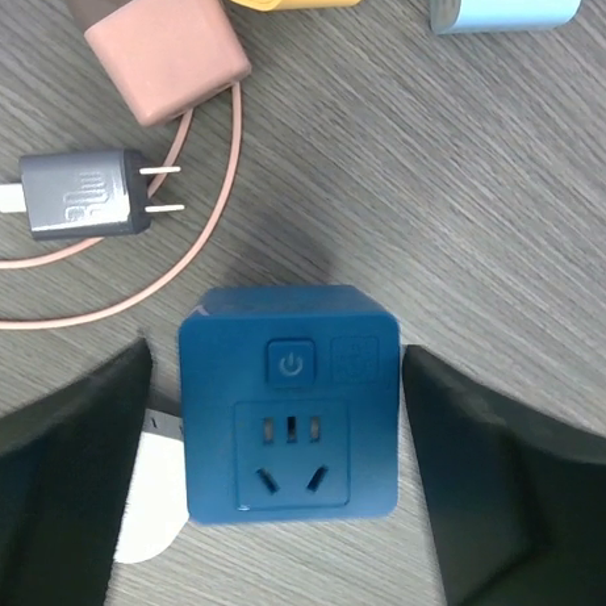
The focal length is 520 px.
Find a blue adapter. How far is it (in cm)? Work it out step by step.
Position in the image: (289, 368)
Endpoints: (181, 407), (398, 399)
Span in the image = √((398 − 181)² + (407 − 399)²) = 217 px
Physical span ≈ 5.2 cm
Depth = focal length × physical span / span in the image = 520 × 5.2 / 217 = 12.5 cm
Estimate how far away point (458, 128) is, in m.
0.201
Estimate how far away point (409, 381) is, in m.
0.143
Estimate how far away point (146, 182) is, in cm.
18.8
